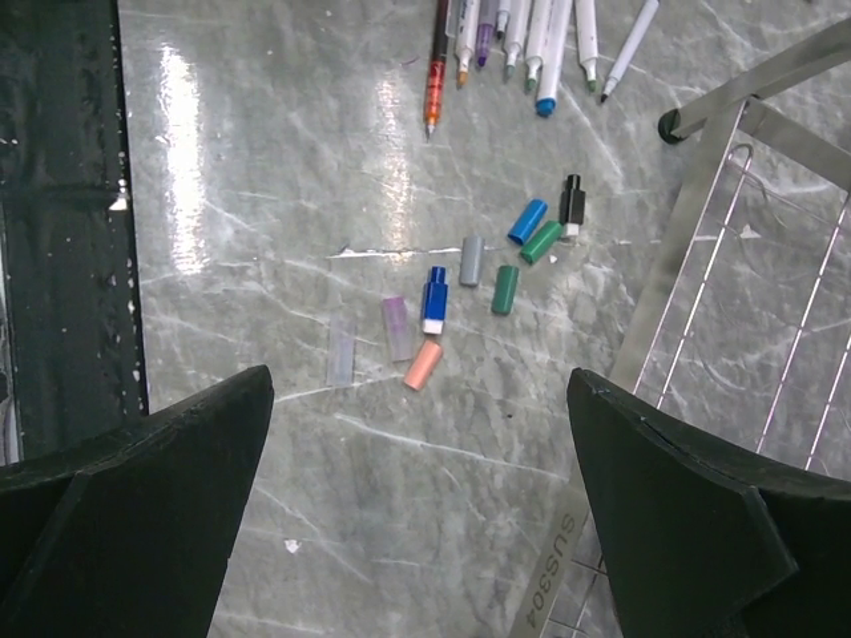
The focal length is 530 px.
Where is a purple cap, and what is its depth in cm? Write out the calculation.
Pixel: (394, 309)
Opposite edges: (391, 298), (404, 360)
Apparent size = sqrt((404 - 391)^2 + (360 - 298)^2) = 63 px
Real size: about 3.9 cm
Depth = focal length * real size / apparent size = 530 * 3.9 / 63 = 32.8 cm
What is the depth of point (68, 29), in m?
0.285
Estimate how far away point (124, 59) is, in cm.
29.3
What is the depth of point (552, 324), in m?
0.352
